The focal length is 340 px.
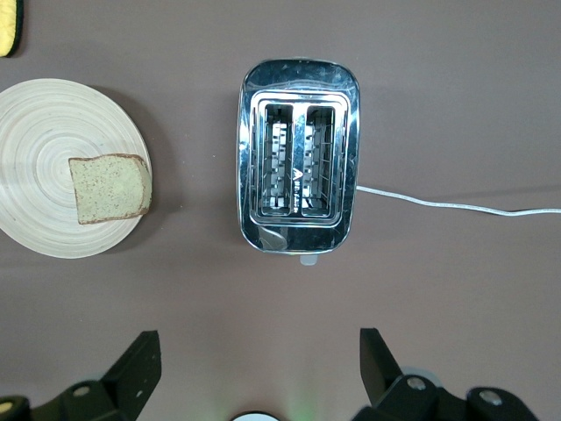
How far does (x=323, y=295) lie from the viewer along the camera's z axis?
25.76 inches

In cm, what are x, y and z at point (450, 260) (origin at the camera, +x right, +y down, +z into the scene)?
(32.0, 9.2, 64.4)

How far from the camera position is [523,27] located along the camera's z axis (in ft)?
1.87

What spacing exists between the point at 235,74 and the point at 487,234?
1.796 feet

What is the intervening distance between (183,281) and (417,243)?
0.45m

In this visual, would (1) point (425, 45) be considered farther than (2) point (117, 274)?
No

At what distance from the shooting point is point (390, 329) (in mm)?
669

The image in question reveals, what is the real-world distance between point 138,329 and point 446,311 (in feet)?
1.99

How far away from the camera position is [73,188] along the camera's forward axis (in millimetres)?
605

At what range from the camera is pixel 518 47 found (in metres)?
0.58

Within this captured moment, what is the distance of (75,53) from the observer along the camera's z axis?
1.881 feet

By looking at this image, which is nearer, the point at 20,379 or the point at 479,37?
the point at 479,37

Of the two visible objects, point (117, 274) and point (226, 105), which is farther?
point (117, 274)

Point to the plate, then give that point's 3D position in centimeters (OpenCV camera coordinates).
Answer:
[34,140], at (-42.9, -12.3, 58.1)

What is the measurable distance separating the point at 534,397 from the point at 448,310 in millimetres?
278

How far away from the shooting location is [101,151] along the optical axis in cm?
59.0

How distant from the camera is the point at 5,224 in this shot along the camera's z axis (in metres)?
0.59

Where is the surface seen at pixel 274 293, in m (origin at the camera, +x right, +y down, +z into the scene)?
(-0.015, 0.156, 0.653)
